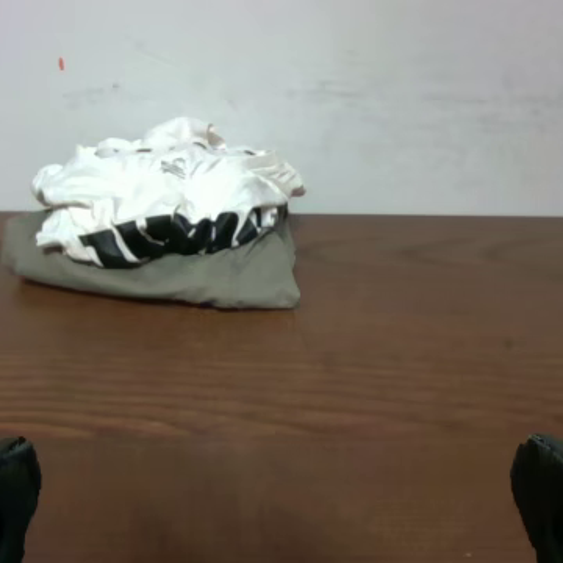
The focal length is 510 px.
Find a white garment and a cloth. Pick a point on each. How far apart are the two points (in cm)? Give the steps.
White garment: pixel (172, 172), depth ~ 46.5 cm
Cloth: pixel (238, 279), depth ~ 43.5 cm
Difference in the image plane ~ 11.6 cm
Depth difference = 46.5 - 43.5 = 3.0 cm
Total distance = sqrt(difference in the image plane**2 + depth difference**2) = sqrt(11.6**2 + 3.0**2) = 12.0 cm
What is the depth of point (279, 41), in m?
0.529
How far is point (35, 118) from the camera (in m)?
0.557
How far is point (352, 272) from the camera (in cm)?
50.1
